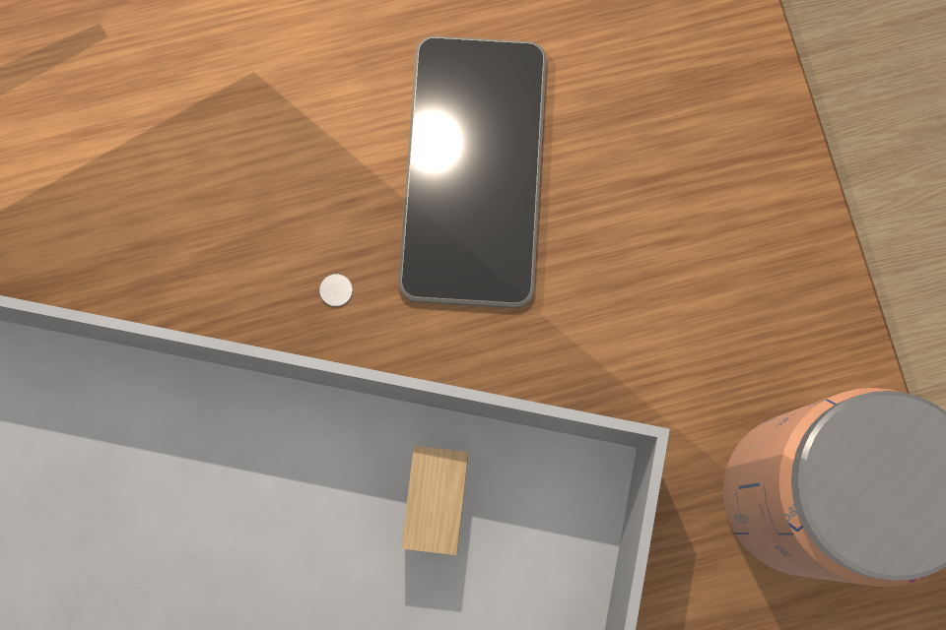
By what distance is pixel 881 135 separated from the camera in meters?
1.506

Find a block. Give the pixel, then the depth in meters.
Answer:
(435, 500), 0.597 meters

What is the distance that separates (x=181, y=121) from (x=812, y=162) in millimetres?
358

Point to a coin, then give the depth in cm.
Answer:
(336, 289), 65.3 cm

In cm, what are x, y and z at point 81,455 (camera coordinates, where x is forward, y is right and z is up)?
(63.5, -21.0, -7.5)

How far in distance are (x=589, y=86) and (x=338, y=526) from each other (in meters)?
0.284

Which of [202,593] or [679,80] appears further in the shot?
[679,80]

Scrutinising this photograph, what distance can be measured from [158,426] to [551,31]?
0.313 metres

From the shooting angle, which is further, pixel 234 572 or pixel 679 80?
pixel 679 80

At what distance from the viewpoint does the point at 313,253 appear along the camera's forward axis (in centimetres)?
65.8

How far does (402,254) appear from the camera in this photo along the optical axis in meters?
0.651

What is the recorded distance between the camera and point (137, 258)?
65.8cm

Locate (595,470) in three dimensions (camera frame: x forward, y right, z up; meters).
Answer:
(0.634, 0.066, -0.083)

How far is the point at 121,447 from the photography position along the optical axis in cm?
63.6

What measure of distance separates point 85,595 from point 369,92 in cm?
31.5

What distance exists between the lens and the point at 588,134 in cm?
67.1

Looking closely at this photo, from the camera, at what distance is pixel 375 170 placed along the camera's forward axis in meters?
0.667

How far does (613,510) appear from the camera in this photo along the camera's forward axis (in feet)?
2.069
